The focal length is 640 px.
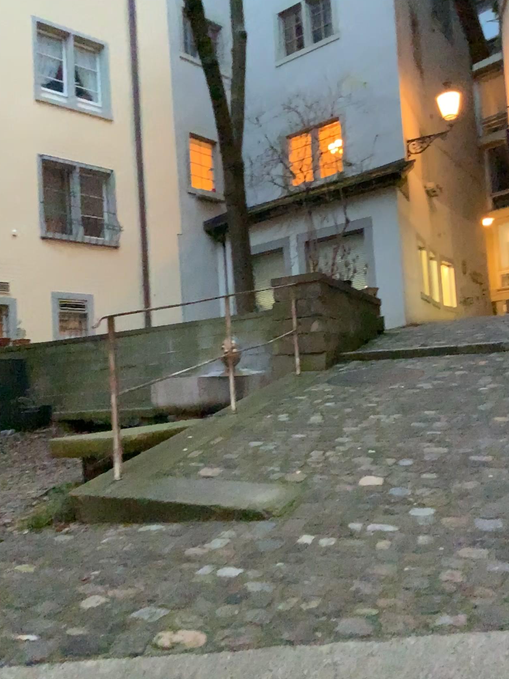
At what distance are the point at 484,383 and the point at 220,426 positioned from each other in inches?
68.5

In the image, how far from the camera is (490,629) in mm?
1577

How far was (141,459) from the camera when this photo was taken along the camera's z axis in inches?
137

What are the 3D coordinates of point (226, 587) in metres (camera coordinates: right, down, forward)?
(-0.08, 0.75, 1.93)

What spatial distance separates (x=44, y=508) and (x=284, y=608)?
64.7 inches

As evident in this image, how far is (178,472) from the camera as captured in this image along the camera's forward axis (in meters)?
3.17

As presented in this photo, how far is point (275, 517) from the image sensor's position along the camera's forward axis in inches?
98.4

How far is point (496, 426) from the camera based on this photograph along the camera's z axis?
3.29 metres

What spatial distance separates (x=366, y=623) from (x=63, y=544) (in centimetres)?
133

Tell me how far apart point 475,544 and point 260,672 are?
3.13 feet

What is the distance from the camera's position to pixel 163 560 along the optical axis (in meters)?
2.21

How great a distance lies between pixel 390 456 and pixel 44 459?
2.75 m

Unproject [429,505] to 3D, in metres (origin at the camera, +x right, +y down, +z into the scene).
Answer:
(0.67, 0.63, 2.43)

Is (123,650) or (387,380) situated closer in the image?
(123,650)

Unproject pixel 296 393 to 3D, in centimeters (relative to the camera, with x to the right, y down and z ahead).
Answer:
(30, 39, 460)

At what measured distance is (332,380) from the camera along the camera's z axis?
483 centimetres

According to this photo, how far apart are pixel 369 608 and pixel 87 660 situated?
2.41ft

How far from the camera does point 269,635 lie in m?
1.61

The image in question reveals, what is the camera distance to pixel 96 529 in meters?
2.64
